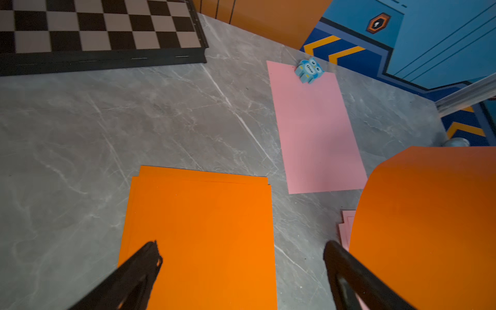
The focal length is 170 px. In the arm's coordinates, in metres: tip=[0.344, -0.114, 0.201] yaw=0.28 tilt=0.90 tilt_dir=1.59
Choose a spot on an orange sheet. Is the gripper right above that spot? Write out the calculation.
Orange sheet: pixel (207, 218)
Where the gripper would land: (203, 236)
Gap right in the image ≈ 0.003 m
Gap up in the image ≈ 0.023 m
Image right, in the arm's axes = (cos(yaw), sin(yaw)) = (cos(0.28), sin(0.28)) = (0.961, 0.276)
Image up, in the arm's axes = (-sin(yaw), cos(yaw)) = (-0.276, 0.961)
Move = gap right · image right + gap up · image up = 0.003 · (0.961, 0.276) + 0.023 · (-0.276, 0.961) = (-0.003, 0.023) m
New position = tip + move = (0.344, -0.114) + (-0.003, 0.023) = (0.341, -0.091) m
Length of the move = √((-0.003)² + 0.023²) = 0.023 m
Lined up (within 0.02 m)? 0.023 ≥ 0.02, so no
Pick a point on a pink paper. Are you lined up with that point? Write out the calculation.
Pink paper: pixel (321, 154)
Where the gripper would land: (203, 236)
Gap right in the image ≈ 0.236 m
Gap up in the image ≈ 0.148 m
Image right, in the arm's axes = (cos(yaw), sin(yaw)) = (cos(0.28), sin(0.28)) = (0.961, 0.276)
Image up, in the arm's axes = (-sin(yaw), cos(yaw)) = (-0.276, 0.961)
Move = gap right · image right + gap up · image up = 0.236 · (0.961, 0.276) + 0.148 · (-0.276, 0.961) = (0.186, 0.207) m
New position = tip + move = (0.344, -0.114) + (0.186, 0.207) = (0.530, 0.093) m
Length of the move = √(0.186² + 0.207²) = 0.278 m
Lined up (within 0.02 m)? 0.278 ≥ 0.02, so no
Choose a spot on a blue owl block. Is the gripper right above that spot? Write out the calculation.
Blue owl block: pixel (309, 70)
Where the gripper would land: (203, 236)
Gap right in the image ≈ 0.221 m
Gap up in the image ≈ 0.344 m
Image right, in the arm's axes = (cos(yaw), sin(yaw)) = (cos(0.28), sin(0.28)) = (0.961, 0.276)
Image up, in the arm's axes = (-sin(yaw), cos(yaw)) = (-0.276, 0.961)
Move = gap right · image right + gap up · image up = 0.221 · (0.961, 0.276) + 0.344 · (-0.276, 0.961) = (0.117, 0.392) m
New position = tip + move = (0.344, -0.114) + (0.117, 0.392) = (0.461, 0.278) m
Length of the move = √(0.117² + 0.392²) = 0.409 m
Lined up (within 0.02 m)? 0.409 ≥ 0.02, so no
